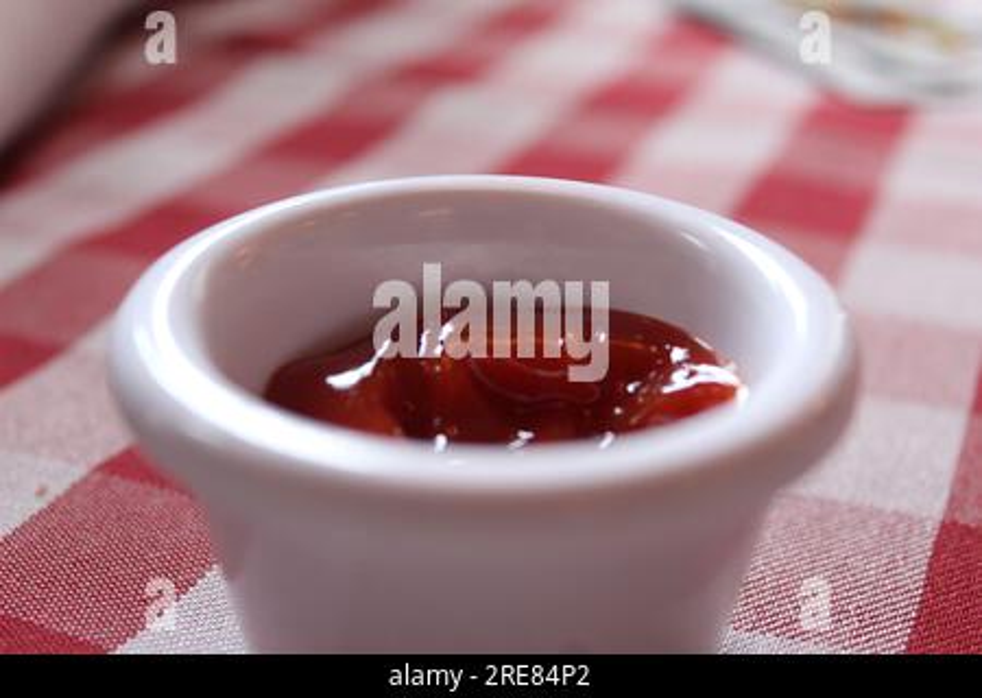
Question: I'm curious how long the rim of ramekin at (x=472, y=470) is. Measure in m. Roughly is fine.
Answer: Around 0.07 m long.

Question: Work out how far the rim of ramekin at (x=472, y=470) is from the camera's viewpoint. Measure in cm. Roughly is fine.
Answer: It's about 17 cm away.

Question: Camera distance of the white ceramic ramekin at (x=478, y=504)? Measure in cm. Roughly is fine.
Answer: Around 17 cm.

